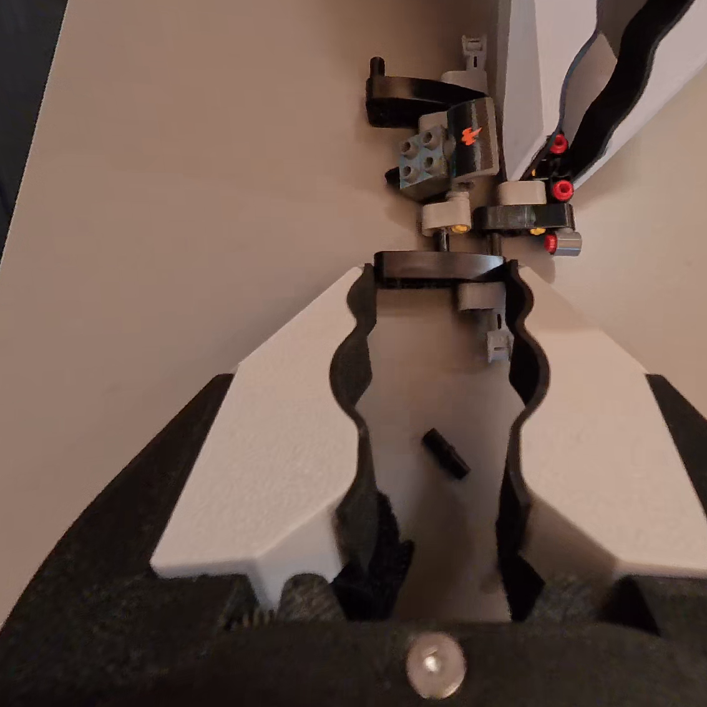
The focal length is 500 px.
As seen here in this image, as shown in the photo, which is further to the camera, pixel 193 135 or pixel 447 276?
pixel 193 135

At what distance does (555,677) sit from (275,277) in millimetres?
130

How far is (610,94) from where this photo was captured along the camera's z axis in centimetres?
13.2

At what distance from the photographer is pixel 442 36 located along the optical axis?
0.17 metres

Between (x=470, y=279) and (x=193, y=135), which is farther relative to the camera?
(x=193, y=135)

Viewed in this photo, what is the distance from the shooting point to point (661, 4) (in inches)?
4.46

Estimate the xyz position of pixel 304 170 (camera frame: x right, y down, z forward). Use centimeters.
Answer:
(-1.5, -6.0, 16.3)

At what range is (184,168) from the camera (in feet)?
0.54

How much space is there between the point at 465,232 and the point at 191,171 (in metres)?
0.09

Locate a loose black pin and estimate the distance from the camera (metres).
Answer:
[446, 454], 0.143 metres

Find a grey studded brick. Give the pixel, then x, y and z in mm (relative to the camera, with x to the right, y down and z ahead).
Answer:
[423, 160], at (21, -58, 144)

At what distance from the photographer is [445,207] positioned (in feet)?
0.48

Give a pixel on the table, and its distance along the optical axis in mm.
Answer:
(232, 42), 171 mm

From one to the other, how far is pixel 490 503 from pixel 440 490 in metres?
0.01

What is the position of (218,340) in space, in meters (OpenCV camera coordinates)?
(-0.037, -0.005, 0.155)

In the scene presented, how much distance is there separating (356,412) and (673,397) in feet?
0.29

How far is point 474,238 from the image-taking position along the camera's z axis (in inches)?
6.11

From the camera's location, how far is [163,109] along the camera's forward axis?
16.7 centimetres

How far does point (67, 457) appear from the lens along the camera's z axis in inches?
5.96
